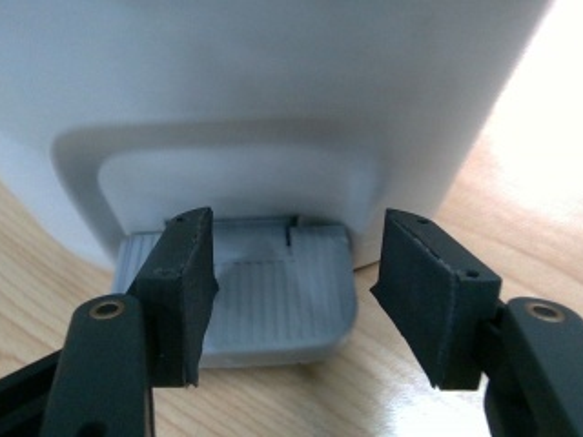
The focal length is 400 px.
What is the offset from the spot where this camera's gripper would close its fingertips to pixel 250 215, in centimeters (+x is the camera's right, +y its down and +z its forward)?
(-1.3, -0.7, 0.6)

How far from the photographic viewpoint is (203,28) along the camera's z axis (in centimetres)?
6.2

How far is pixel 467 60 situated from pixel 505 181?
4.22 inches

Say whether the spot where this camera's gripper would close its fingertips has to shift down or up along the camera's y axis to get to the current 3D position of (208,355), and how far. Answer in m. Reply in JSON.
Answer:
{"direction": "down", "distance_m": 0.025}

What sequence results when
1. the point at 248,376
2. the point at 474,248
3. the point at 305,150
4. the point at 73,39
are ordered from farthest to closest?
the point at 474,248, the point at 248,376, the point at 305,150, the point at 73,39

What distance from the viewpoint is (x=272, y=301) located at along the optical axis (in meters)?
0.10

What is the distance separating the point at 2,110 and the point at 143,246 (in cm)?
5.1

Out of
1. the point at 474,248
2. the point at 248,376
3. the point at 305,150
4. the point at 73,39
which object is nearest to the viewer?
the point at 73,39

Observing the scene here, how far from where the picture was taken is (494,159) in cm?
17.9

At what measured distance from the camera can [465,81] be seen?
84 mm

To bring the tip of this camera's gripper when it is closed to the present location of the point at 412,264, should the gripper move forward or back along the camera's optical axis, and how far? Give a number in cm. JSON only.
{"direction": "back", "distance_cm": 2.9}

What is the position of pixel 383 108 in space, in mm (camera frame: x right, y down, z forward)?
(19, -23, 83)

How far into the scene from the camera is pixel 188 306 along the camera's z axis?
0.07 m

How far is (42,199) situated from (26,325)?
0.180 feet

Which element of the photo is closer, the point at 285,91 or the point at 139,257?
the point at 285,91

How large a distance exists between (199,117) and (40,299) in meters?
0.10

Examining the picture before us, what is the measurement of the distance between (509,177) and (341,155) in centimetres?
10.9

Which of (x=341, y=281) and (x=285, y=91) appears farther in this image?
(x=341, y=281)

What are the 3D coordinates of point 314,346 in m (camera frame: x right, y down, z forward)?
(0.005, 0.031, 0.097)

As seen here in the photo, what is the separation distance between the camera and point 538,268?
145 mm

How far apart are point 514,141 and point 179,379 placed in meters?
0.18

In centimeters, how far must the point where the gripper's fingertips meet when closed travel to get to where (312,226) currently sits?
1.0

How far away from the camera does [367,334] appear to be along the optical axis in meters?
0.13

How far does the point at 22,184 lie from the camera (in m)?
0.10

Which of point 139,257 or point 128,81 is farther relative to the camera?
point 139,257

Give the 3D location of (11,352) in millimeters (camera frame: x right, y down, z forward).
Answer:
(-91, 44, 122)

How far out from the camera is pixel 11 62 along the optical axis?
6.5 cm
